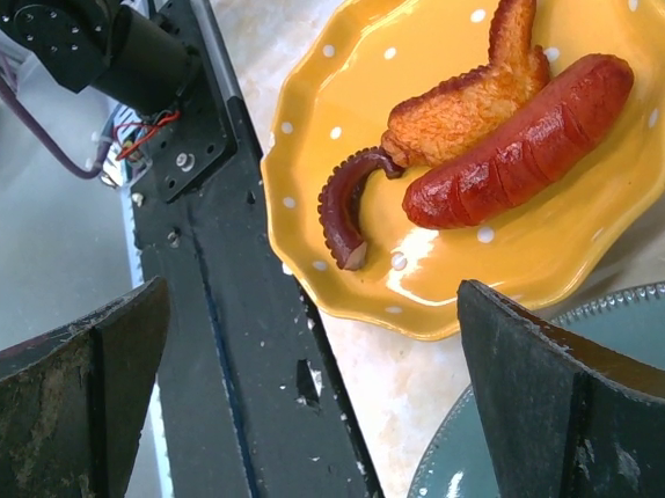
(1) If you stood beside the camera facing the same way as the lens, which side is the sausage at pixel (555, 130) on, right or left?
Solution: Right
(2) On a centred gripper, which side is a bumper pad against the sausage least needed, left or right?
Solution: Left
